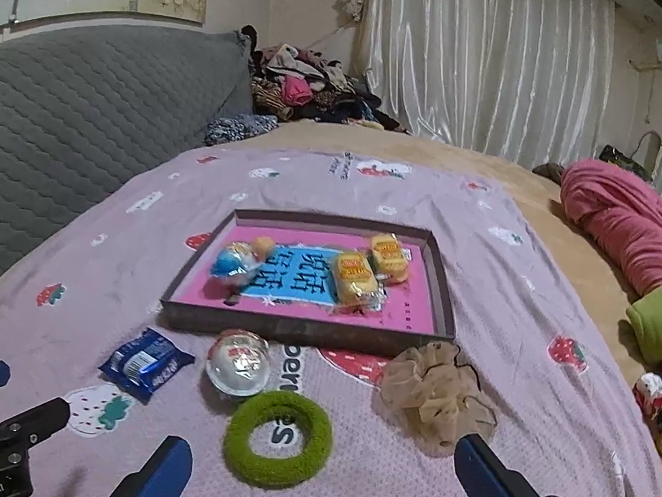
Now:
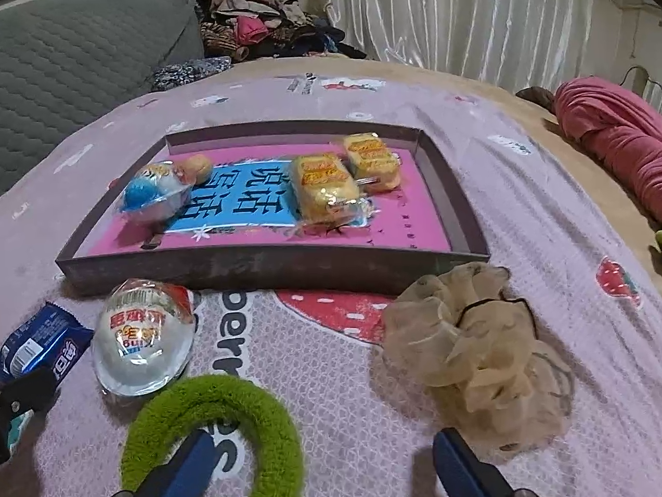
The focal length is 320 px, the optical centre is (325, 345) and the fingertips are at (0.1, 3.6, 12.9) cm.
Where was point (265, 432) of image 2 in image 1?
[314, 420]
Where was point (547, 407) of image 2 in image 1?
[476, 429]
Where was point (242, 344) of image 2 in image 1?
[298, 378]
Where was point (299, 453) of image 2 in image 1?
[331, 435]
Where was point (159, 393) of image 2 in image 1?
[254, 396]
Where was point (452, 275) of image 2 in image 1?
[426, 348]
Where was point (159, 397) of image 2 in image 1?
[254, 398]
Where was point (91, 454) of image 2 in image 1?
[195, 430]
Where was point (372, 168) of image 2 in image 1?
[388, 267]
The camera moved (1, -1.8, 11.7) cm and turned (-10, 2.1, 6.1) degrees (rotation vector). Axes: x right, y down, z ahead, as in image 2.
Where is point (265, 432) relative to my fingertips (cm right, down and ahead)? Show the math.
In image 1: (314, 420)
Lens distortion: small
Without the rotation = (314, 420) rotated by (10, -2.1, -6.1) degrees = (308, 364)
Shift in y = 364 − 432 = -68 px
Pixels from centre = 364 − 345 = 19 px
Depth = (focal length × move down − pixels from centre × move ahead) ÷ shift = (320 × (-1.8) − 19 × 11.7) ÷ (-68) = (-576 − 222.3) ÷ (-68) = -798.3 ÷ (-68) = 11.7 cm
Right of the camera ≈ -2.3 cm
Down from the camera ≈ 3.3 cm
Offset = (right, down, depth) − fingertips = (-2.3, 3.3, 11.7) − (0.1, 3.6, 12.9) = (-2.4, -0.3, -1.2) cm
If I closed now, would that point be between the fingertips? maybe
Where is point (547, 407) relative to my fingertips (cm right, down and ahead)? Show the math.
In image 1: (476, 429)
Lens distortion: too large to triangulate
Depth by eye ≈ 11.0 cm
Right of the camera ≈ 9.5 cm
Down from the camera ≈ 2.6 cm
Offset = (right, down, depth) − fingertips = (9.5, 2.6, 11.0) − (0.1, 3.6, 12.9) = (9.4, -1.0, -1.9) cm
If I closed now, would that point be between the fingertips? no
